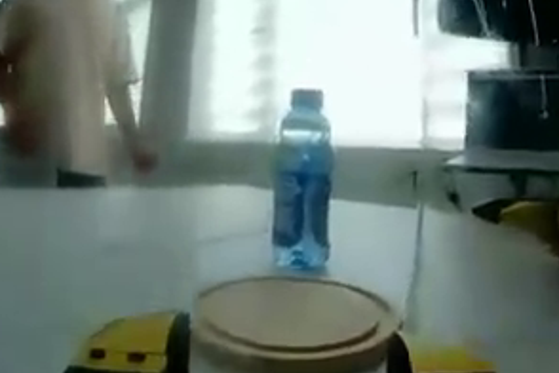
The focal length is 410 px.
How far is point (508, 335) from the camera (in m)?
0.270
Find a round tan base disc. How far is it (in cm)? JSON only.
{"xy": [276, 326], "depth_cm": 27.1}
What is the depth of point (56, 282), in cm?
33.5
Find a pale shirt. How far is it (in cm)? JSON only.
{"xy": [69, 25], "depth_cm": 102.5}
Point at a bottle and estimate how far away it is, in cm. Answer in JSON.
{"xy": [307, 153], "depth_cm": 45.1}
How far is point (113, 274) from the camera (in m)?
0.387
